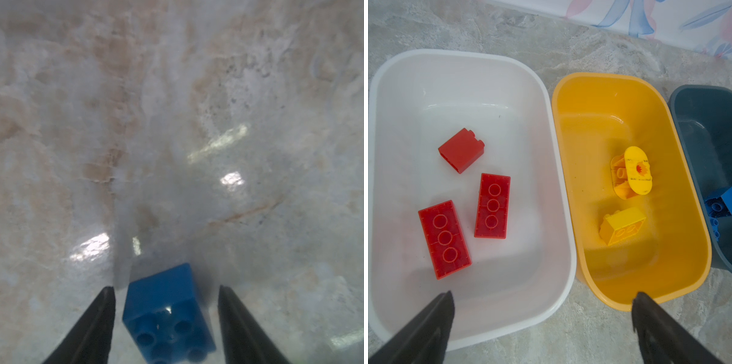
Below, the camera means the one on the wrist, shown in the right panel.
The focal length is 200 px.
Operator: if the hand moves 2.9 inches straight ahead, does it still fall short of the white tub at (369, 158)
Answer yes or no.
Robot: yes
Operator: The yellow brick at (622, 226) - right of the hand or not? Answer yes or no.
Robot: yes
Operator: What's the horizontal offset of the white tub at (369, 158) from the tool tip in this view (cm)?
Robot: left: 13.5
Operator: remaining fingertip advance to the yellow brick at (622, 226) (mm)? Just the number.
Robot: 130
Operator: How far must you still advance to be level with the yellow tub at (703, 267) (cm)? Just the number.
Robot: 9.7
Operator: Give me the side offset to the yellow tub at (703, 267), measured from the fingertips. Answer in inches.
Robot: right: 7.0
